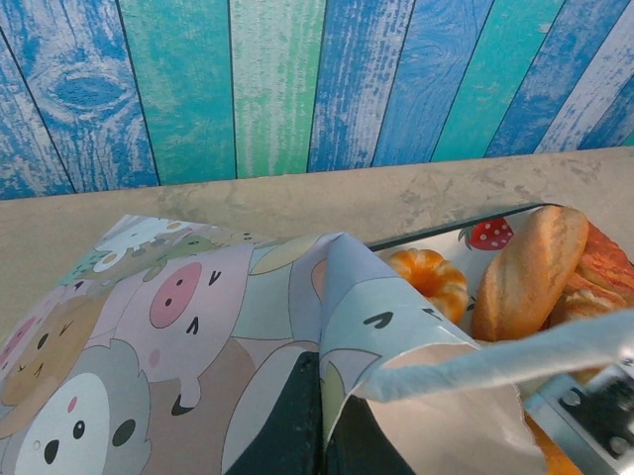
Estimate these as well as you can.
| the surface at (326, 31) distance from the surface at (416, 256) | 24.9cm |
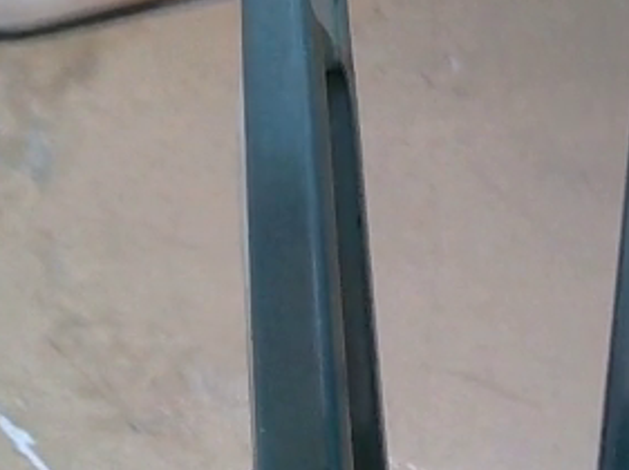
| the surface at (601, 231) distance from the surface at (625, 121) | 3.3cm |
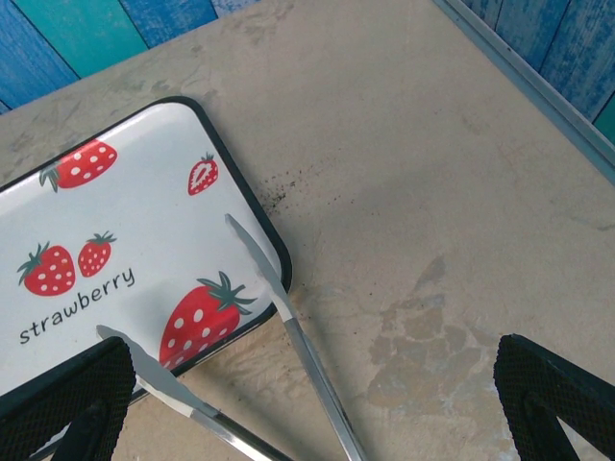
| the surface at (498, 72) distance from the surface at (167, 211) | 33.5cm |
